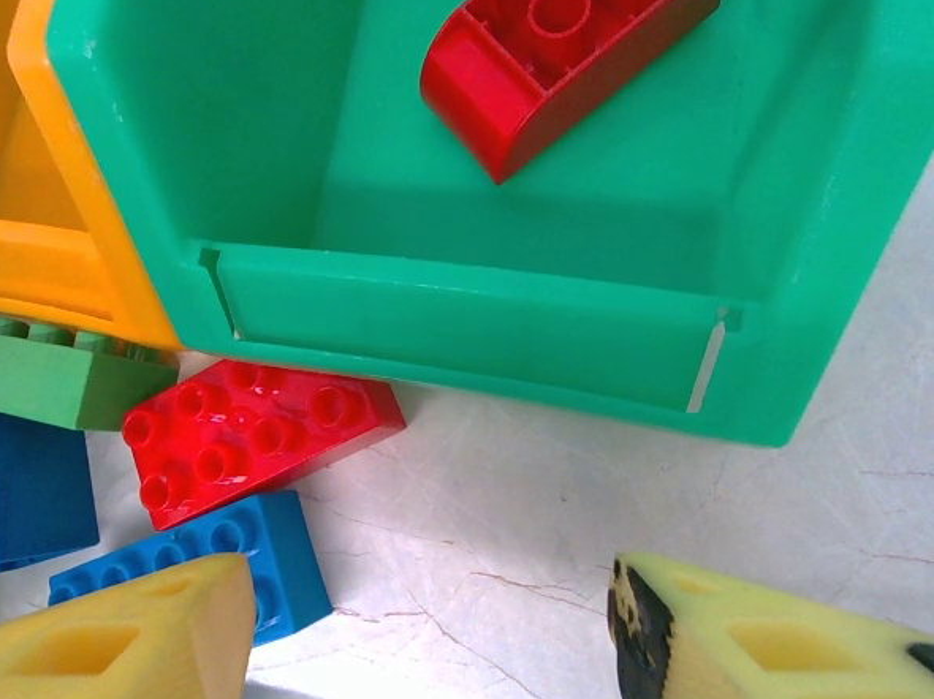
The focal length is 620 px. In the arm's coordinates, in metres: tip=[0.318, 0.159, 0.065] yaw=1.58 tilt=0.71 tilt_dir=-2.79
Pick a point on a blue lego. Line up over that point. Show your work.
Blue lego: pixel (263, 527)
Spot straight below the gripper: (493, 548)
Gap right in the image ~ -0.049 m
Gap up in the image ~ 0.005 m
Image right, in the arm's axes = (cos(yaw), sin(yaw)) = (cos(1.58), sin(1.58)) = (-0.009, 1.000)
Image up, in the arm's axes = (-sin(yaw), cos(yaw)) = (-1.000, -0.009)
Move = gap right * image right + gap up * image up = -0.049 * (-0.009, 1.000) + 0.005 * (-1.000, -0.009) = (-0.005, -0.049) m
Target = tip + move = (0.318, 0.159) + (-0.005, -0.049) = (0.313, 0.110) m
Distance to move = sqrt((-0.005)**2 + (-0.049)**2) = 0.049 m
Already lined up (within 0.02 m)? 0.049 >= 0.02, so no
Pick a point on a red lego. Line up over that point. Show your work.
Red lego: pixel (542, 45)
Spot straight below the gripper: (493, 548)
Gap right in the image ~ 0.020 m
Gap up in the image ~ 0.107 m
Image right, in the arm's axes = (cos(yaw), sin(yaw)) = (cos(1.58), sin(1.58)) = (-0.009, 1.000)
Image up, in the arm's axes = (-sin(yaw), cos(yaw)) = (-1.000, -0.009)
Move = gap right * image right + gap up * image up = 0.020 * (-0.009, 1.000) + 0.107 * (-1.000, -0.009) = (-0.107, 0.019) m
Target = tip + move = (0.318, 0.159) + (-0.107, 0.019) = (0.211, 0.178) m
Distance to move = sqrt((-0.107)**2 + 0.019**2) = 0.109 m
Already lined up (within 0.02 m)? 0.109 >= 0.02, so no
